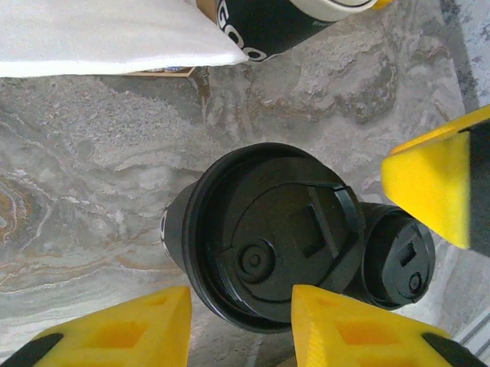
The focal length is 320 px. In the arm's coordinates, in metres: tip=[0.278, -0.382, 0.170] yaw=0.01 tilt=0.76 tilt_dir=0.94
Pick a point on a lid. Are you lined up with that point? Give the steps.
Lid: pixel (282, 220)
Where the gripper would land if it went straight down: (196, 284)
Error right in the picture ≈ 0.034 m
Error up in the picture ≈ 0.025 m
Picture right, in the arm's axes = (cos(yaw), sin(yaw)) = (cos(0.01), sin(0.01)) = (1.000, 0.010)
Picture up, in the arm's axes = (-sin(yaw), cos(yaw)) = (-0.010, 1.000)
Move = error right * picture right + error up * picture up = 0.034 * (1.000, 0.010) + 0.025 * (-0.010, 1.000) = (0.034, 0.025) m
Target = tip + move = (0.278, -0.382) + (0.034, 0.025) = (0.312, -0.357) m
Distance to move = sqrt(0.034^2 + 0.025^2) = 0.042 m
Lined up (within 0.02 m)? 0.042 >= 0.02, so no
